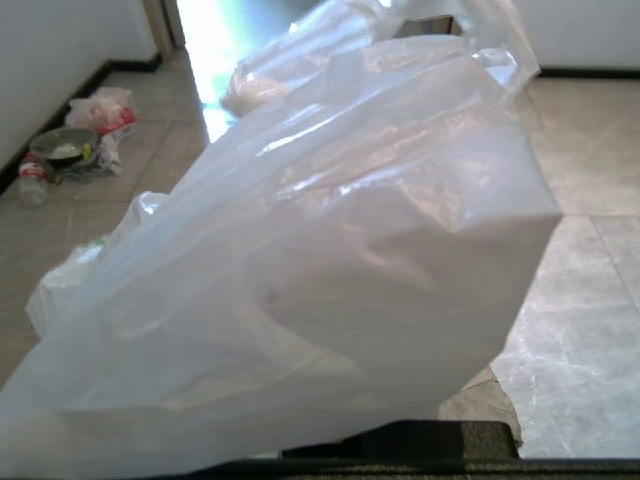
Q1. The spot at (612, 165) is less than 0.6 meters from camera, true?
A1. nope

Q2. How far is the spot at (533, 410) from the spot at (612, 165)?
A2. Looks like 0.85 meters.

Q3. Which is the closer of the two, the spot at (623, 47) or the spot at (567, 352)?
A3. Pretty sure it's the spot at (567, 352).

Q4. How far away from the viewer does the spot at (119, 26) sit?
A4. Around 1.63 meters.

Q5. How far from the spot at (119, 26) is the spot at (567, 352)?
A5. Roughly 1.79 meters in a straight line.

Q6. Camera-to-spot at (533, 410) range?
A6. It's roughly 0.74 meters from the lens.

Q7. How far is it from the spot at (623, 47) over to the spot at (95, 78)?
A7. About 1.93 meters, straight-line.

